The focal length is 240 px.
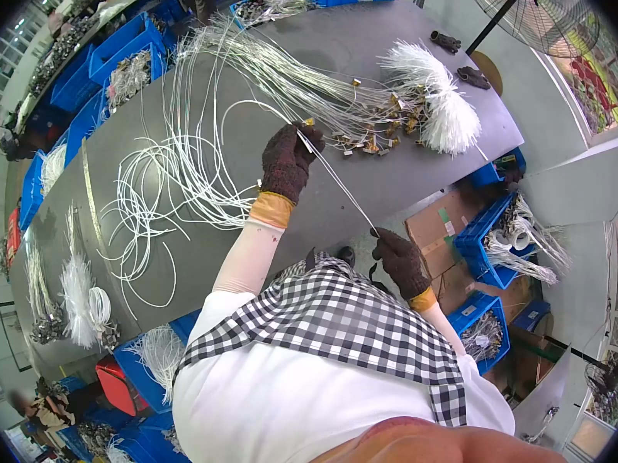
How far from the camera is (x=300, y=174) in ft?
1.314

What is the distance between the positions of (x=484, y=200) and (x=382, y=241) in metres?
1.324

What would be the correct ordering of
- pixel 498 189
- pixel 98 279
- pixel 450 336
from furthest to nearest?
pixel 498 189 > pixel 98 279 > pixel 450 336

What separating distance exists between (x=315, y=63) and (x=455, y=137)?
1.757 ft

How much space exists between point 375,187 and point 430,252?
91.2cm

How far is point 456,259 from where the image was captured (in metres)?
1.339

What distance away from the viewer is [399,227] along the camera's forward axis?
4.630 ft

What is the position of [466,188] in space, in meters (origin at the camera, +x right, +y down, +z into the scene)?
(1.085, -0.298, 1.353)

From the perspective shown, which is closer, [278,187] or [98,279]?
[278,187]

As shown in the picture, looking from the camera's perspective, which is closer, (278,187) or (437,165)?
(278,187)

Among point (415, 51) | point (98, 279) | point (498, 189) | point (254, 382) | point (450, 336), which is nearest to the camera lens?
point (254, 382)

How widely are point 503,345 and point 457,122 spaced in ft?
4.809

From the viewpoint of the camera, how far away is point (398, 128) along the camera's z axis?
0.662 meters

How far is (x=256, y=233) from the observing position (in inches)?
14.84

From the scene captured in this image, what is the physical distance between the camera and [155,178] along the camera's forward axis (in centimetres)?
68.9

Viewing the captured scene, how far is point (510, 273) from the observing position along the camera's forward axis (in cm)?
102.1

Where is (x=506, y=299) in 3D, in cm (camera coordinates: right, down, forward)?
(141.8, 48.5, 120.8)

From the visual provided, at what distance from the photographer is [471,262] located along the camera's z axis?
1.235m

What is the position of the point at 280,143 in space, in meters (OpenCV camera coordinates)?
(-0.047, -0.148, 0.380)

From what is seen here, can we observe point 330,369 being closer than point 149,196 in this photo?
Yes

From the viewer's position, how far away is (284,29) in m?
0.691

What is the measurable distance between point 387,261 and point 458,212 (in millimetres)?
1306

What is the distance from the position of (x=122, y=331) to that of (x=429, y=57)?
143.3cm
